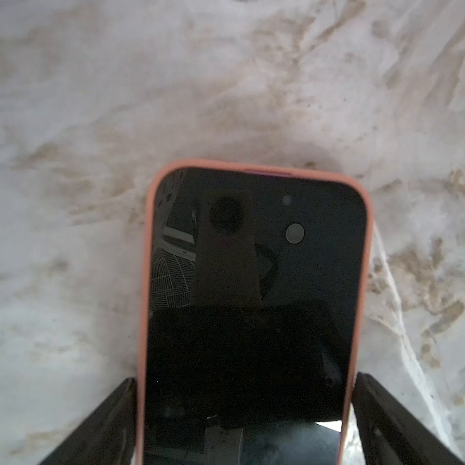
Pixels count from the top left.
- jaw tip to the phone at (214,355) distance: 2.0 centimetres
